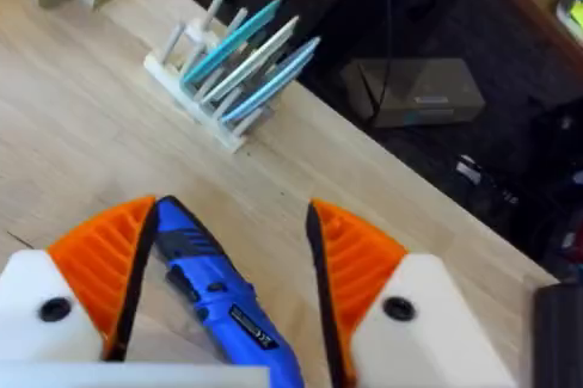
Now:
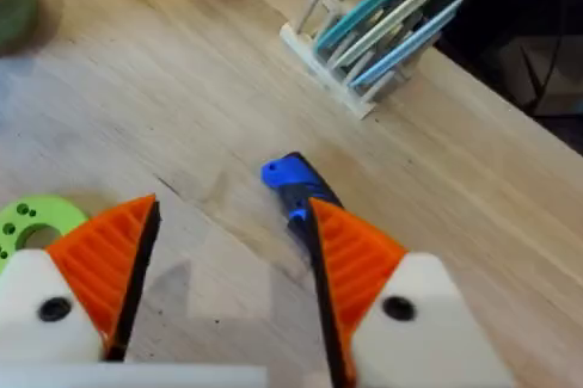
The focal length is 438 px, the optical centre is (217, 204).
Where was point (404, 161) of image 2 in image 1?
[277, 194]
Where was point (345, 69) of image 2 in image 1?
[215, 104]
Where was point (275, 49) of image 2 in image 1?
[139, 81]
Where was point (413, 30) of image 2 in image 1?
[278, 65]
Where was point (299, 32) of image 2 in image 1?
[164, 63]
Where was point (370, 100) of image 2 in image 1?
[241, 134]
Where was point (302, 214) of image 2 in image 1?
[181, 263]
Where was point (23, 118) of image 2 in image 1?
out of view
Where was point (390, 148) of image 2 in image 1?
[263, 181]
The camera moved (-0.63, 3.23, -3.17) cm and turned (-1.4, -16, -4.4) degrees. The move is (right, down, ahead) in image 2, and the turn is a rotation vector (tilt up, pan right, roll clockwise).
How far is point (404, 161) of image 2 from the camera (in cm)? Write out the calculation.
Same point in image 1: (277, 194)
Lens distortion: small
Corrected for the turn = (277, 194) rotated by (1.4, 16, 4.4) degrees = (411, 192)
Disparity in y = 192 - 161 = 31 px
Pixels from centre = 192 - 204 = -12 px
Depth = (focal length * move down - pixels from centre * move ahead) / disparity = (438 * 3.23 - (-12) * (-3.17)) / 31 = (1414.74 - 38.04) / 31 = 1376.7 / 31 = 44.4 cm
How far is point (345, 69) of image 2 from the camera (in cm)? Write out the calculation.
Same point in image 1: (215, 104)
Lens distortion: small
Corrected for the turn = (215, 104) rotated by (1.4, 16, 4.4) degrees = (349, 93)
Disparity in y = 93 - 69 = 24 px
Pixels from centre = 93 - 204 = -111 px
Depth = (focal length * move down - pixels from centre * move ahead) / disparity = (438 * 3.23 - (-111) * (-3.17)) / 24 = (1414.74 - 351.87) / 24 = 1062.87 / 24 = 44.3 cm
